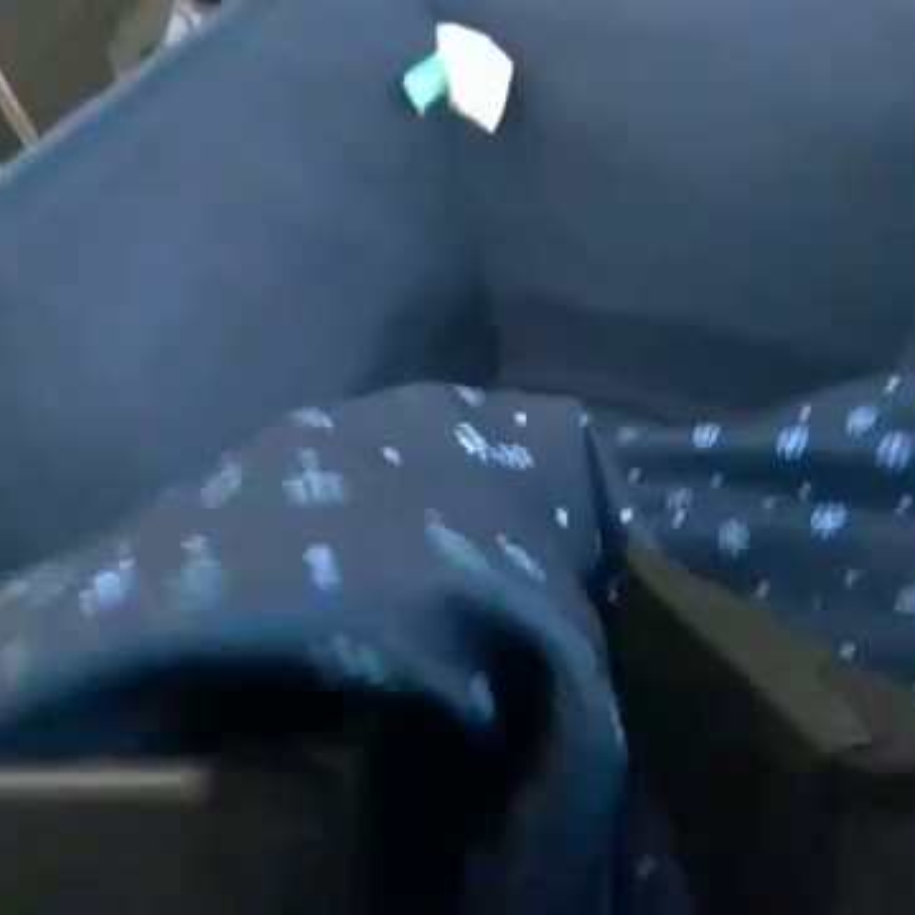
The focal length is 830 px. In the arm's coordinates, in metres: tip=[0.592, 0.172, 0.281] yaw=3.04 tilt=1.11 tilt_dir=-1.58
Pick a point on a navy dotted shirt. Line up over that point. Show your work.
Navy dotted shirt: at (491, 598)
Going straight down, the gripper lands at: (543, 597)
Error right in the picture ≈ -0.003 m
Error up in the picture ≈ -0.017 m
Picture right, in the arm's axes = (cos(yaw), sin(yaw)) = (cos(3.04), sin(3.04)) = (-0.995, 0.101)
Picture up, in the arm's axes = (-sin(yaw), cos(yaw)) = (-0.101, -0.995)
Move = error right · picture right + error up · picture up = -0.003 · (-0.995, 0.101) + (-0.017) · (-0.101, -0.995) = (0.005, 0.017) m
New position = tip + move = (0.592, 0.172) + (0.005, 0.017) = (0.597, 0.189) m
Length of the move = √(0.005² + 0.017²) = 0.018 m
Lined up already (within 0.02 m)? 0.018 < 0.02, so yes
